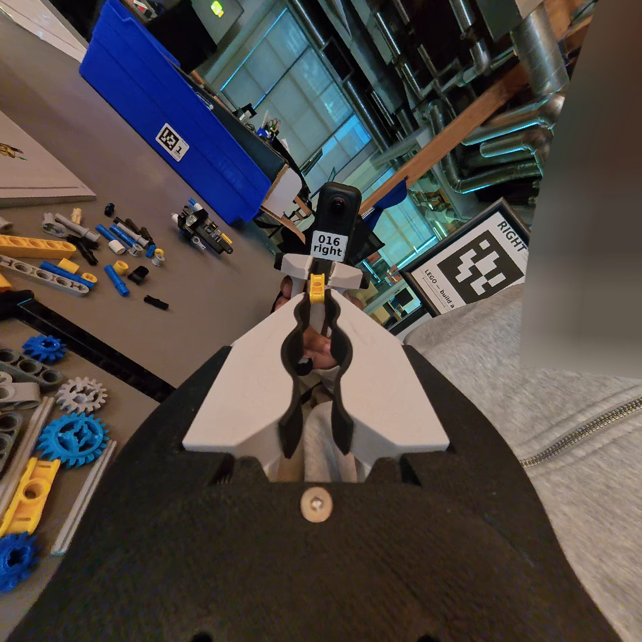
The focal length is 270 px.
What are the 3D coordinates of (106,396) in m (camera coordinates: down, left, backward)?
(0.037, 0.105, -0.132)

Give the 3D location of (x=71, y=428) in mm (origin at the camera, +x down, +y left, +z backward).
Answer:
(44, 102, -110)

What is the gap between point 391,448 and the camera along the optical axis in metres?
0.064

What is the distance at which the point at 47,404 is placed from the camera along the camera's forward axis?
0.108 meters

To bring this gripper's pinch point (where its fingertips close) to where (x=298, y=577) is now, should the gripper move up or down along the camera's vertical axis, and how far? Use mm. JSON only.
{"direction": "down", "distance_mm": 54}

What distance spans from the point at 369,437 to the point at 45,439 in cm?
12.1

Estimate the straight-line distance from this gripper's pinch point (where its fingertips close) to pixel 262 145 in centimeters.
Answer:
41.2

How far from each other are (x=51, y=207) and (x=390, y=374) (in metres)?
0.245

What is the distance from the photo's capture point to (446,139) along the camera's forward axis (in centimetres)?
251.4

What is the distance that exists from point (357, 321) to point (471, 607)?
81mm

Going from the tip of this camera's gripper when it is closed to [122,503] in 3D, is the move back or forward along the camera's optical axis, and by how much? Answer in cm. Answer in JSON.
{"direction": "back", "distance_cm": 9.9}

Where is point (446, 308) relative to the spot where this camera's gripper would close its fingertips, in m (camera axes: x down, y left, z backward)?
(-0.019, -0.347, -0.593)

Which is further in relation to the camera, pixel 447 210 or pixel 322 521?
pixel 447 210

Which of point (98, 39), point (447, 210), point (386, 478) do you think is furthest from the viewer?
point (447, 210)

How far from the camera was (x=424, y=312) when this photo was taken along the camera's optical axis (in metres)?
0.783

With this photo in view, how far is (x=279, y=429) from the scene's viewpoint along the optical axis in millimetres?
68

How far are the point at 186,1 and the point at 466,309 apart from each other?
96.86 inches

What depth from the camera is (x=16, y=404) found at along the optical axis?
10.0cm

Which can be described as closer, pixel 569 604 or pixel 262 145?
pixel 569 604

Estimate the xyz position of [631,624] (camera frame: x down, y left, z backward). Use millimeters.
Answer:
(129, -133, -115)

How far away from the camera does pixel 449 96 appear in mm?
3355

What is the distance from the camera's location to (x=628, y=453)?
0.154 m

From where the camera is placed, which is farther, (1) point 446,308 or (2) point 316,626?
(1) point 446,308

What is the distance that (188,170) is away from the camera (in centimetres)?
41.9

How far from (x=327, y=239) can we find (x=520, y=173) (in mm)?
3514

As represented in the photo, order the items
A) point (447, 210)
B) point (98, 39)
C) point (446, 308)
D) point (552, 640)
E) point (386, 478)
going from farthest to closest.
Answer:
point (447, 210) > point (446, 308) > point (98, 39) > point (386, 478) > point (552, 640)

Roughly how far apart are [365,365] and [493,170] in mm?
3962
